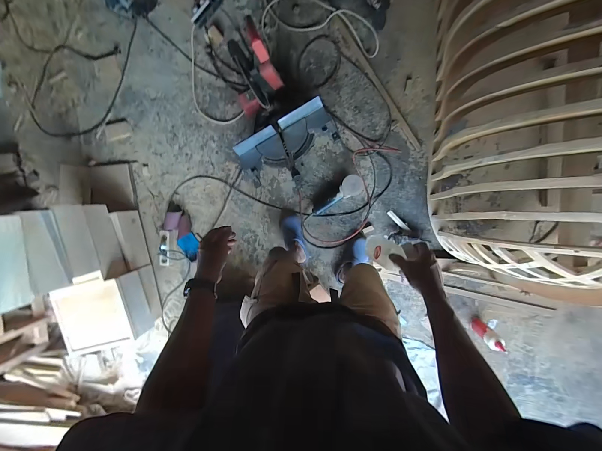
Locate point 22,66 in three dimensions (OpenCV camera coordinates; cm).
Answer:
(-140.6, -80.5, 136.6)

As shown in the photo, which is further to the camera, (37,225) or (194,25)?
(194,25)

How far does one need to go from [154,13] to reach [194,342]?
1.545 meters

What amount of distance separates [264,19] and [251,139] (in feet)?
1.964

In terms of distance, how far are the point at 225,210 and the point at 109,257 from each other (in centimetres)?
55.7

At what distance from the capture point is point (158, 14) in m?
1.279

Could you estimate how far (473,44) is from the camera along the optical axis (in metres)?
0.685

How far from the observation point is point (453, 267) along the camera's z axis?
1.223 meters

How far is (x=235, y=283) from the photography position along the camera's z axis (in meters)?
1.464

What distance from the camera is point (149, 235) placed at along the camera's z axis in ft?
4.779

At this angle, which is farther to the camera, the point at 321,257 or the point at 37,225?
the point at 321,257

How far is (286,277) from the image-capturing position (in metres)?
0.748

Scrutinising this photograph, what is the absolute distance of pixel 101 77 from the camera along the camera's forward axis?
1.360 metres

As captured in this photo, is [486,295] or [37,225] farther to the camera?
[486,295]

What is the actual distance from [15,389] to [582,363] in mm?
2726

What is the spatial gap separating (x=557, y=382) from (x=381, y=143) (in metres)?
1.380

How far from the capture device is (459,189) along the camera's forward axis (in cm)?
82.7

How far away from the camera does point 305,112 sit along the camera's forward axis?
1157mm

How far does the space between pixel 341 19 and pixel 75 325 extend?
1.842 m

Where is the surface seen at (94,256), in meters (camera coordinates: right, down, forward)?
(-0.895, 0.133, 1.171)

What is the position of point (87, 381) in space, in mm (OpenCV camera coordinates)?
(-1175, 862, 1488)
